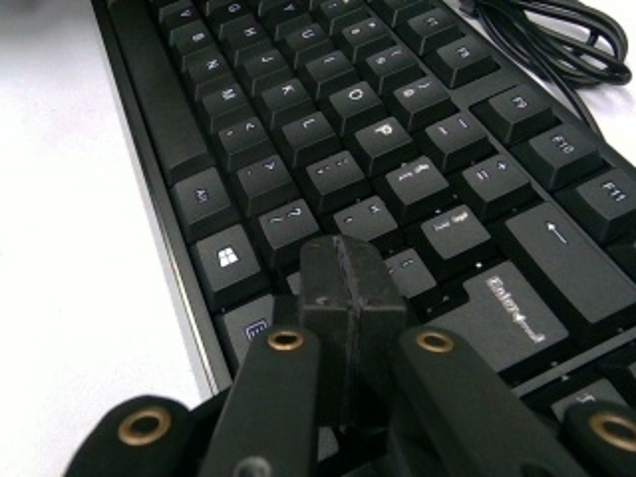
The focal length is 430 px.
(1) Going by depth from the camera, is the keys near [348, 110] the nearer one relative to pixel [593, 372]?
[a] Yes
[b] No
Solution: b
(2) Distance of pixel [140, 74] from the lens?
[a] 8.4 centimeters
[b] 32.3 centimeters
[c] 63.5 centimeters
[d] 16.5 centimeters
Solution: d
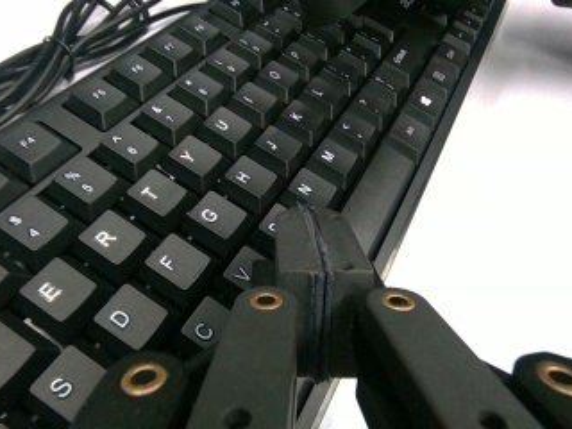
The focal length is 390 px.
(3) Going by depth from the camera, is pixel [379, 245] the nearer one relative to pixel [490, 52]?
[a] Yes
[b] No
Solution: a
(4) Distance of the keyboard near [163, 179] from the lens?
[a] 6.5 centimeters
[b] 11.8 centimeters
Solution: b
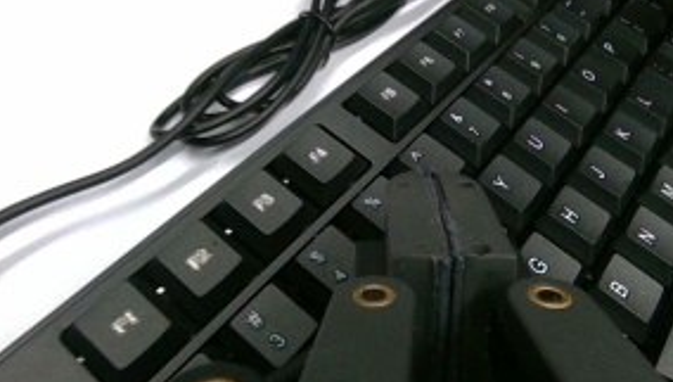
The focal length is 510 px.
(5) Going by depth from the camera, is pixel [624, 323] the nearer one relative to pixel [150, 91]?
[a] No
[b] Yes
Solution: b
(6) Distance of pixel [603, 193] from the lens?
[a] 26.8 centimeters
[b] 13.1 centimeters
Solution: b
